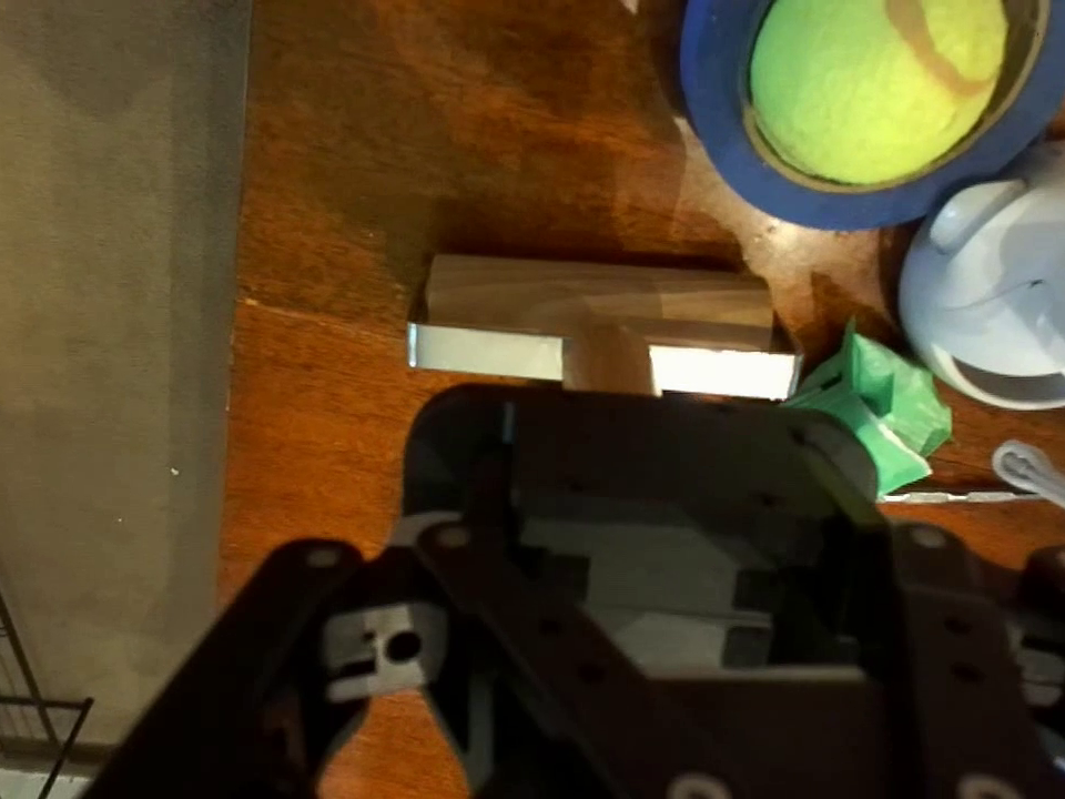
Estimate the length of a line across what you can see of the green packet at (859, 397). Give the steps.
True size ≈ 5.1 cm
Edges: (820, 365), (930, 454)
Size in the image = √((930 − 820)² + (454 − 365)²) = 141 px
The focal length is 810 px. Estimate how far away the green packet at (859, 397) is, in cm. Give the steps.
Depth = focal length × true size ÷ size in the image = 810 × 5.1 ÷ 141 = 29.3 cm
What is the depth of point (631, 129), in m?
0.266
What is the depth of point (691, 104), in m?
0.246
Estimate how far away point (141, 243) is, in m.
1.124
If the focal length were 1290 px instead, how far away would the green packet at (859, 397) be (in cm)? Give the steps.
Depth = focal length × true size ÷ size in the image = 1290 × 5.1 ÷ 141 = 46.7 cm
